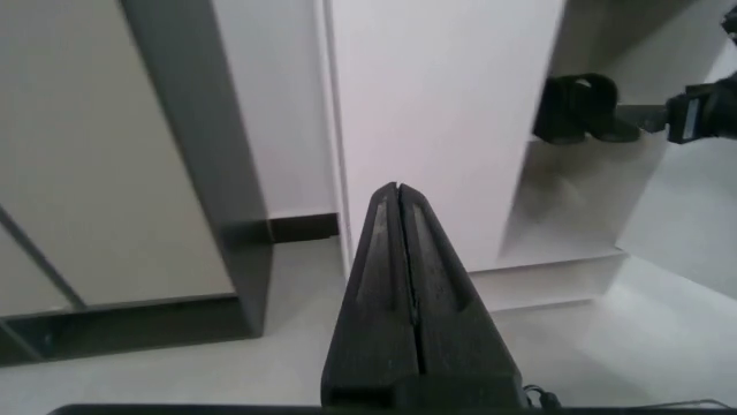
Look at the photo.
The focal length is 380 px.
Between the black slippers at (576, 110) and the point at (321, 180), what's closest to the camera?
the black slippers at (576, 110)
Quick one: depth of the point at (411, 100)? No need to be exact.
about 0.39 meters
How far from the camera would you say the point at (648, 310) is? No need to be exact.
about 0.64 meters
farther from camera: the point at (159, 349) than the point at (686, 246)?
yes
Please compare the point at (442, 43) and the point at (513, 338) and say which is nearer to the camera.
the point at (442, 43)
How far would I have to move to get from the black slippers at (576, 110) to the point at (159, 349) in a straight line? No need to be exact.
about 0.74 meters
